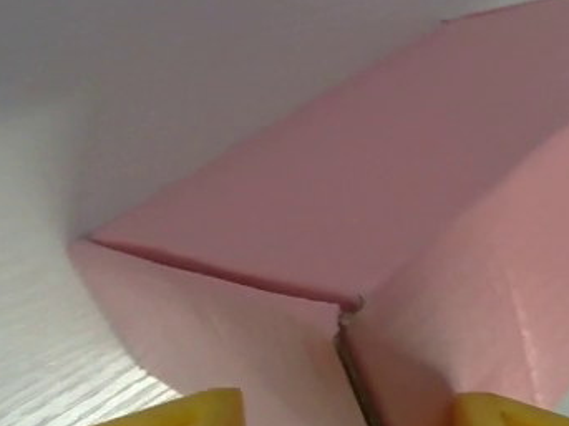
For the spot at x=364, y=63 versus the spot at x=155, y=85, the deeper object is the spot at x=364, y=63.
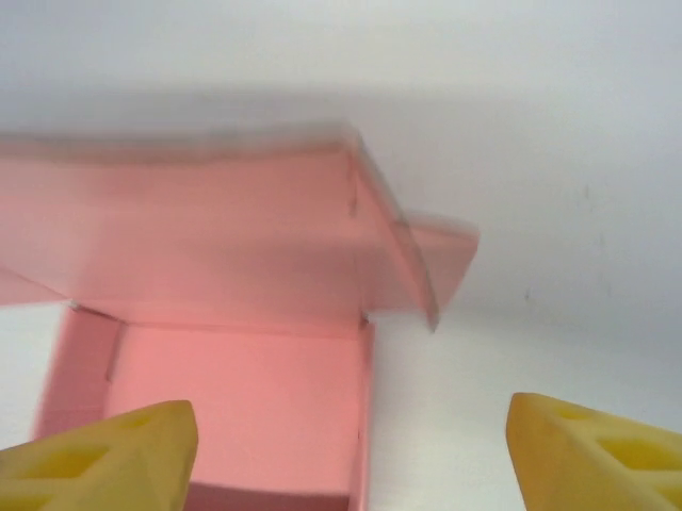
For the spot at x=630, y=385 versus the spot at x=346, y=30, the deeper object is the spot at x=346, y=30.
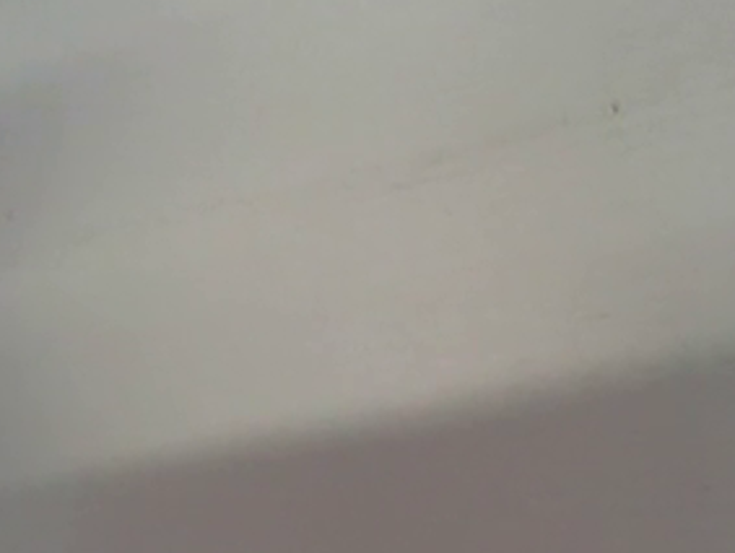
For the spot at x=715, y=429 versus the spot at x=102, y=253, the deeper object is the spot at x=102, y=253.
